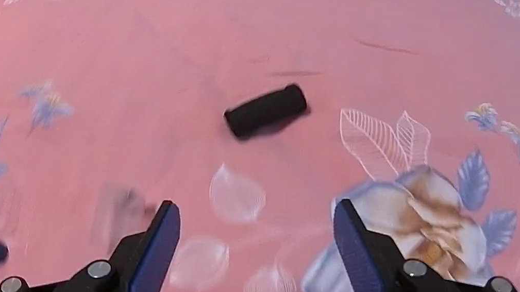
Prompt: Teleop here, how wide is the black cylinder so I can set the jaws (inches)?
Response: The black cylinder: about 1.3 in.

Prompt: Between the cup at (119, 208) and the black cylinder at (266, 112), how far is it (inches)?
Response: 7.0 in

Prompt: Guess the length of the black cylinder. Answer in inches.
Response: Looks like 3.4 in.

